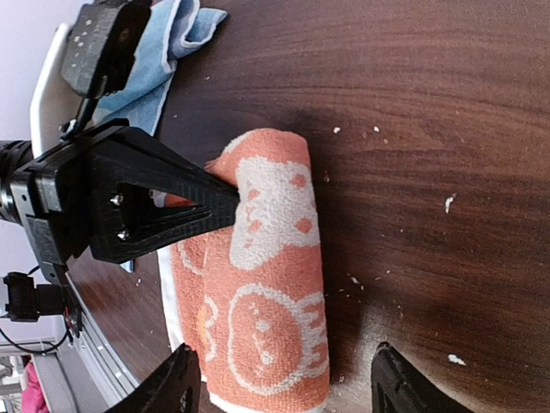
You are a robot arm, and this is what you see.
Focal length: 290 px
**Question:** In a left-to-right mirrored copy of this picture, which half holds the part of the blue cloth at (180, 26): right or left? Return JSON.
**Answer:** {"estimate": "right"}

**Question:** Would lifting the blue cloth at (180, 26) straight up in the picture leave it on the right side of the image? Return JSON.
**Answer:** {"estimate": "no"}

